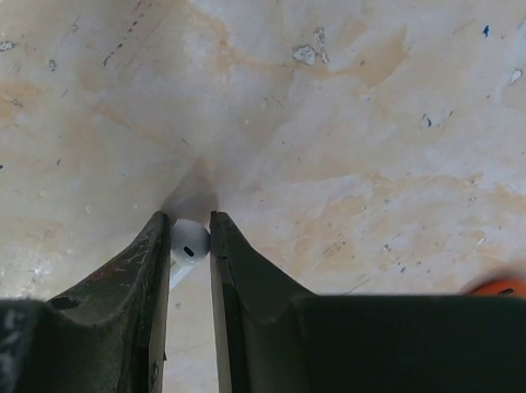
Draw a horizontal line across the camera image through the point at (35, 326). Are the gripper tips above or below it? Above
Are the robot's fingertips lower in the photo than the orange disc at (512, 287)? No
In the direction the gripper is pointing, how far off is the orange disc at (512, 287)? 0.6 cm
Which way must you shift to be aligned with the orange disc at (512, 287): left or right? Right
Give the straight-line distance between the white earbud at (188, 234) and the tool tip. 0.7 cm
